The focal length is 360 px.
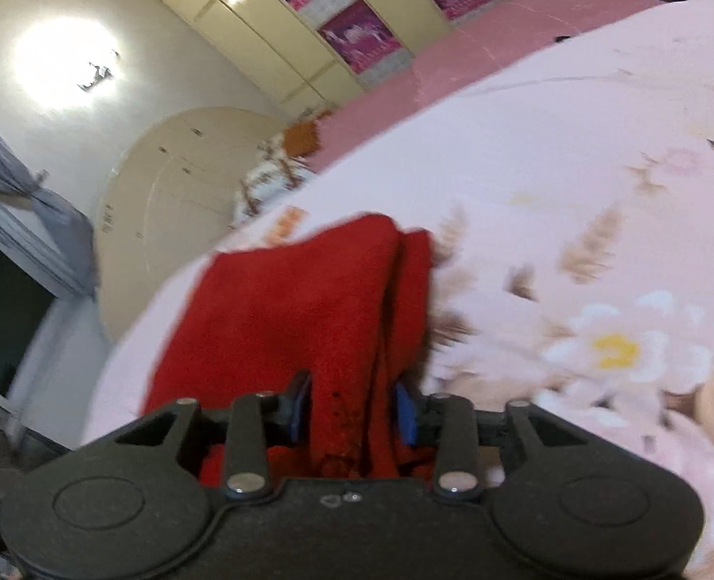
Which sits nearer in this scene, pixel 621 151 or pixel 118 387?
pixel 621 151

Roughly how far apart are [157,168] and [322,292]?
5.107ft

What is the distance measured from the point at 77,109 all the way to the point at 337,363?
5.910 feet

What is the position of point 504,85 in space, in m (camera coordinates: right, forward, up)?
(0.143, 0.288, 0.199)

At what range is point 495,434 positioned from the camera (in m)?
0.086

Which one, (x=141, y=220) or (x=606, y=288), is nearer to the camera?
(x=606, y=288)

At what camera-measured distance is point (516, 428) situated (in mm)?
76

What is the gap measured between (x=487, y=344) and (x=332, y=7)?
2.486m

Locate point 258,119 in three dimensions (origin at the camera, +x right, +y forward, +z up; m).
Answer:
(-0.618, 2.038, 1.076)

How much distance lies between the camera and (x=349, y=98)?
2.317 metres

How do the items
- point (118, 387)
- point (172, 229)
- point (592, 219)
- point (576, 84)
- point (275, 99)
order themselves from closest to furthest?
point (592, 219) → point (576, 84) → point (118, 387) → point (172, 229) → point (275, 99)

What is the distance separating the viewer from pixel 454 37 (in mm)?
1317

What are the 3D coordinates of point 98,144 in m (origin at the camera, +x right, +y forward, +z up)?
(-1.133, 1.185, 0.645)

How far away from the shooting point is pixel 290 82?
2.239 metres

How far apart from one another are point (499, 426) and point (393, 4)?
2505 millimetres

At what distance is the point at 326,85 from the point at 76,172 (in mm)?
1779

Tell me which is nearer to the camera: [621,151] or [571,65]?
[621,151]

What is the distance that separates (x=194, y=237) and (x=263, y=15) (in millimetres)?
1683

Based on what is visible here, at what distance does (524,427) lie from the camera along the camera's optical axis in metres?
0.076

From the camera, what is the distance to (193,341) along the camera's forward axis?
0.701ft

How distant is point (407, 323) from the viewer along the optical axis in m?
0.162

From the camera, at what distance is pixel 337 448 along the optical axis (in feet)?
0.365

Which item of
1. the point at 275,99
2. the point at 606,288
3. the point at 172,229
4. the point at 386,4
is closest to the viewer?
the point at 606,288
